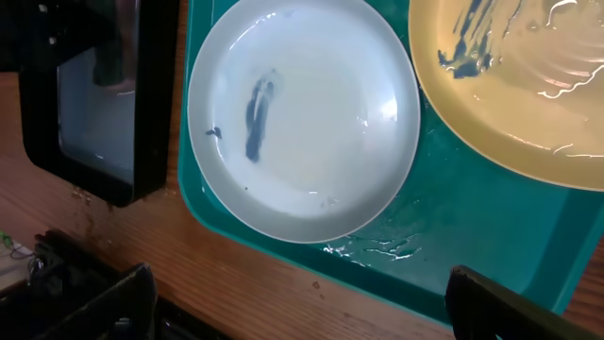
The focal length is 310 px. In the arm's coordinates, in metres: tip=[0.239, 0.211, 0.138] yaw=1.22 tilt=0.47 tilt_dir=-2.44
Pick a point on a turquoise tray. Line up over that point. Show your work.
Turquoise tray: at (475, 216)
Going straight down, the gripper lands at: (378, 181)
Error right in the image ~ 0.063 m
Error up in the image ~ -0.018 m
Image right, in the arm's axes = (cos(yaw), sin(yaw)) = (cos(1.22), sin(1.22)) = (0.344, 0.939)
Image up, in the arm's axes = (-sin(yaw), cos(yaw)) = (-0.939, 0.344)
Move = error right * image right + error up * image up = 0.063 * (0.344, 0.939) + (-0.018) * (-0.939, 0.344) = (0.039, 0.053) m
New position = tip + move = (0.239, 0.211) + (0.039, 0.053) = (0.278, 0.264) m
Distance to move = sqrt(0.039**2 + 0.053**2) = 0.066 m
Lined up before the move (within 0.02 m)? 0.066 >= 0.02, so no
